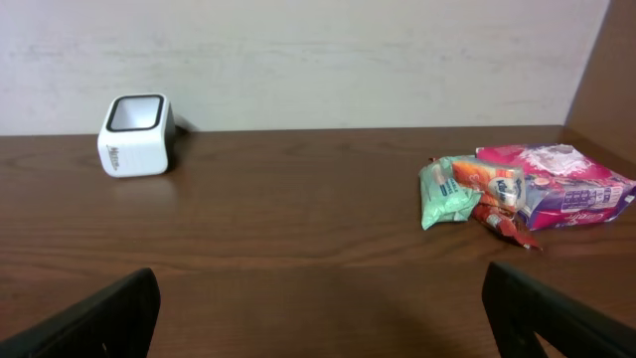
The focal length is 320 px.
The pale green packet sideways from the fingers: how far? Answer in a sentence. The horizontal offset in the image from the tool tip to the pale green packet is 6.0 in to the right.
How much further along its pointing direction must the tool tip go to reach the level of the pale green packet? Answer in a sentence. The along-axis distance from the fingertips to the pale green packet works out to 10.1 in.
